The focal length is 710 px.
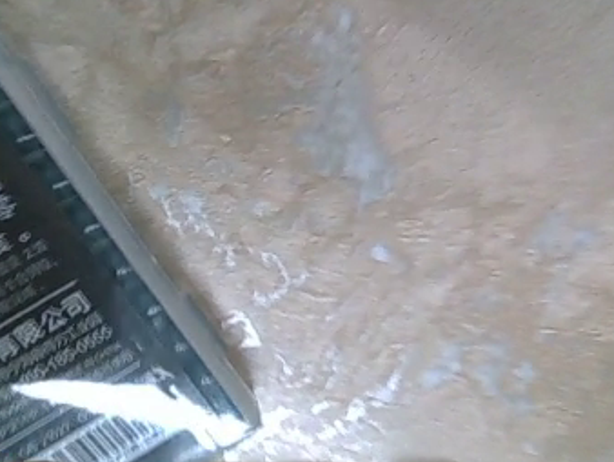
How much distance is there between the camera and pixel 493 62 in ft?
0.43

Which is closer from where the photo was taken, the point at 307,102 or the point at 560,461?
the point at 307,102

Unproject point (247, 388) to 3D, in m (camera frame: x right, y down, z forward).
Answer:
(-0.011, 0.031, 0.141)

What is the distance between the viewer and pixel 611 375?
16.0 centimetres

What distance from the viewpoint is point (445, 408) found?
0.15 m

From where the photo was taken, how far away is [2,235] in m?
0.11

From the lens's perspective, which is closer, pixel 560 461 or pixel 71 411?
pixel 71 411

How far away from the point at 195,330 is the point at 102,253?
0.02 metres

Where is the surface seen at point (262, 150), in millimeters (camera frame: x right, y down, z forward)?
(-8, -14, 127)

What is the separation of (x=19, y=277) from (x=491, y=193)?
0.282ft

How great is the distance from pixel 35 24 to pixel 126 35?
0.01m

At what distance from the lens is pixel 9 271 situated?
0.12 meters

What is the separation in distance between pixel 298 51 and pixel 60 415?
0.07 metres

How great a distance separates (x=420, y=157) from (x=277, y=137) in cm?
2.8

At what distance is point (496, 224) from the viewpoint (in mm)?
141

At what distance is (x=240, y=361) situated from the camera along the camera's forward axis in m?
0.14

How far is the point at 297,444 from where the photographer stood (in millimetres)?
148

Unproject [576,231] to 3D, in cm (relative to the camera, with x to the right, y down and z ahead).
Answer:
(5.7, 0.0, 14.5)

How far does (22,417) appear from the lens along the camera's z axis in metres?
0.12
